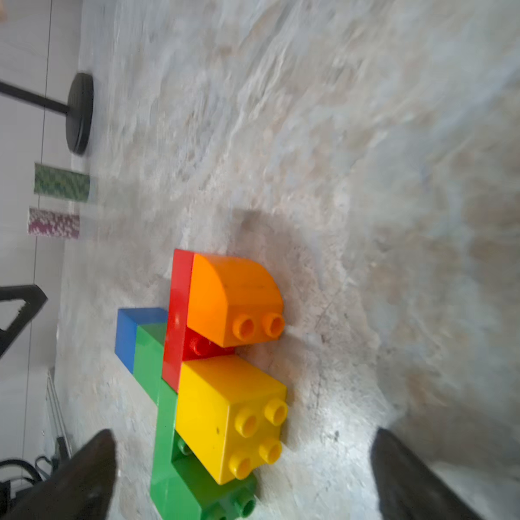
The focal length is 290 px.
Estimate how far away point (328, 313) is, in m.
0.12
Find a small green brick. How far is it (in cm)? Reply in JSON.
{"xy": [150, 333], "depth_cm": 17.6}
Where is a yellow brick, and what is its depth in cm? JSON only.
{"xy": [231, 399], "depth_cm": 11.3}
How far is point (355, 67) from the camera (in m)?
0.11
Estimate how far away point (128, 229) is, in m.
0.30
